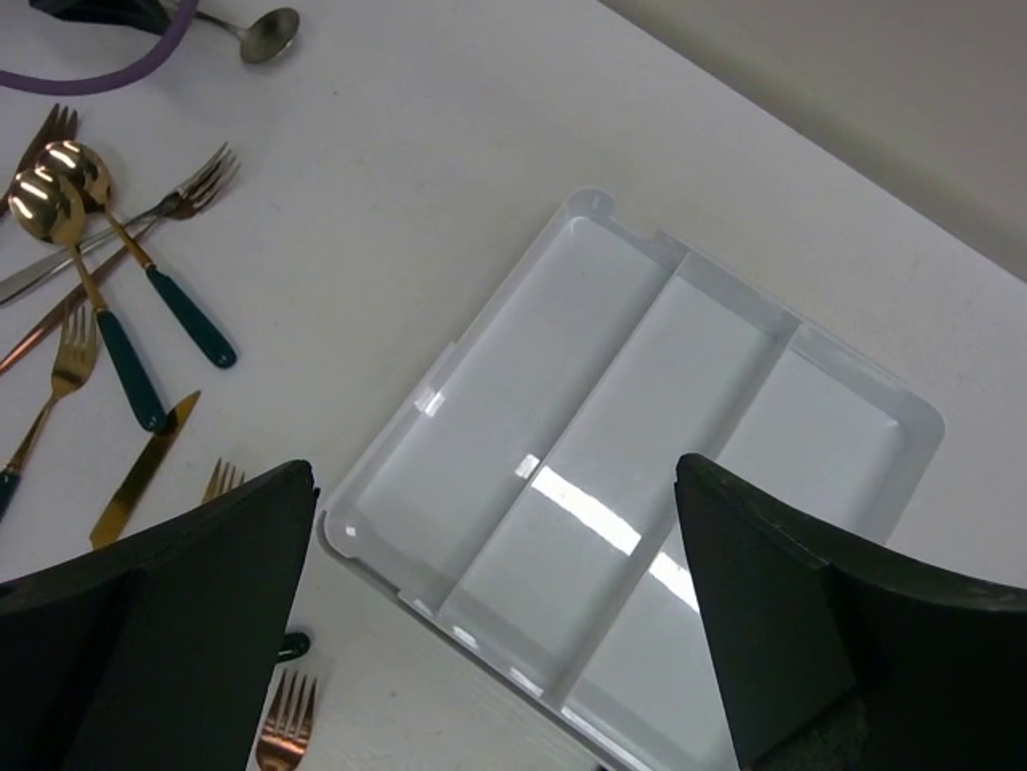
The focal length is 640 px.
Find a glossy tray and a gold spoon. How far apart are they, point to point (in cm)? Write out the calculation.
Glossy tray: at (511, 498), depth ≈ 37.7 cm
Gold spoon: at (48, 208), depth ≈ 38.5 cm
Offset in the image plane ≈ 33.4 cm
Depth offset = 38.5 - 37.7 = 0.8 cm
Straight-line distance = sqrt(offset in the image plane^2 + depth offset^2) = sqrt(33.4^2 + 0.8^2) = 33.4 cm
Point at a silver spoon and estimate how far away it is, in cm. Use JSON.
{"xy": [268, 36], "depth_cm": 44.1}
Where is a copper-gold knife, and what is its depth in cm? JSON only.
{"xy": [119, 509], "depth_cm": 37.2}
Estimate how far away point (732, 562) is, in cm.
10.9
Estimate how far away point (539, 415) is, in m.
0.39
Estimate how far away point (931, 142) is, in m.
0.40
